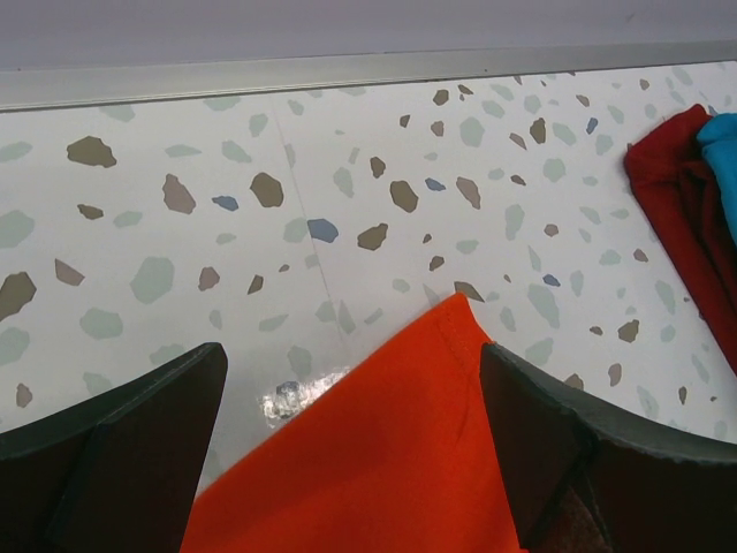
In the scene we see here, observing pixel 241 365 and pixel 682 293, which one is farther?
pixel 682 293

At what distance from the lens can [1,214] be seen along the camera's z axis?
0.592 feet

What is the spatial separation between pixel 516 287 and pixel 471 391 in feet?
0.211

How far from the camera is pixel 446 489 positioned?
0.200 meters

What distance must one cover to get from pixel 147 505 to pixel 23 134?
0.589 ft

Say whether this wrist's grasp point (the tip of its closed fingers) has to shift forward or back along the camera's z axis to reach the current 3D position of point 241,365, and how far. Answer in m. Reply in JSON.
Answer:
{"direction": "forward", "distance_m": 0.043}

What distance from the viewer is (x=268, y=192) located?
0.218m

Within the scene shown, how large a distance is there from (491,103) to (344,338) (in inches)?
6.98

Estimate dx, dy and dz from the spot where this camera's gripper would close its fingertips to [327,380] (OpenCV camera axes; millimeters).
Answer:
(-13, 20, 52)

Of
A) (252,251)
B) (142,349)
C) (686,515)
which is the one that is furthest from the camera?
(252,251)

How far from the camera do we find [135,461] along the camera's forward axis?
91 millimetres

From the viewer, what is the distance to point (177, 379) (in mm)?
111

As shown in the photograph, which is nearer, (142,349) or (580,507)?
(580,507)

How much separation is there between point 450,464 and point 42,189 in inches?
8.44

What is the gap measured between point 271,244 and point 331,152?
61mm

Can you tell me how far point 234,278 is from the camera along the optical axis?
0.201 meters

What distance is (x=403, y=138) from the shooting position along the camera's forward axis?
25.1 cm

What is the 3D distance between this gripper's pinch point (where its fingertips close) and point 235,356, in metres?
0.068

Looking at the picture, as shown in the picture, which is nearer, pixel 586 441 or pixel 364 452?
pixel 586 441

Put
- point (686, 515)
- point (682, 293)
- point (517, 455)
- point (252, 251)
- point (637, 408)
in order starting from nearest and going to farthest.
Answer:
point (686, 515) < point (517, 455) < point (252, 251) < point (637, 408) < point (682, 293)

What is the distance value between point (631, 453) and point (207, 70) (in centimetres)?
25.0

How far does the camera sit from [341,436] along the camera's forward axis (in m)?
0.194

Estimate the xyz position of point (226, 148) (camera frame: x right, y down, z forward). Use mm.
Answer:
(-73, -64, 218)

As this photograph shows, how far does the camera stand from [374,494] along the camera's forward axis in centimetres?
19.1

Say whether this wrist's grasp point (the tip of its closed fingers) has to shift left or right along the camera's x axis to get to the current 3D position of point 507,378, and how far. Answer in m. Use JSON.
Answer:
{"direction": "right", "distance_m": 0.044}

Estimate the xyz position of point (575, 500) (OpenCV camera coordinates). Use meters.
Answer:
(0.036, 0.040, 0.081)

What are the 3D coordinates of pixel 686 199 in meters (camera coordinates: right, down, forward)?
(0.202, -0.052, 0.289)
